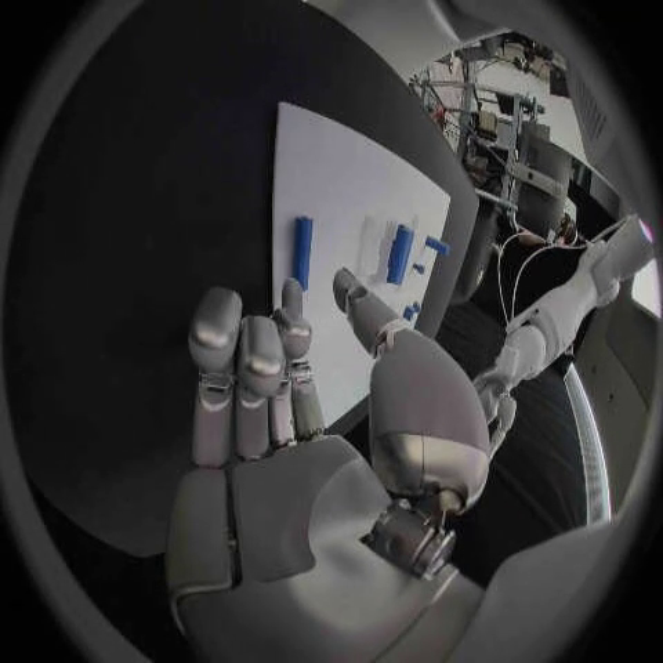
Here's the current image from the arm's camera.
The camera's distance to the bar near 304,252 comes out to 14 cm.
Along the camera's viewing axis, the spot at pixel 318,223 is 15 cm out.
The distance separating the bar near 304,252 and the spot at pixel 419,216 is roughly 21 cm.
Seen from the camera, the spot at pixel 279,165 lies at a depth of 11 cm.
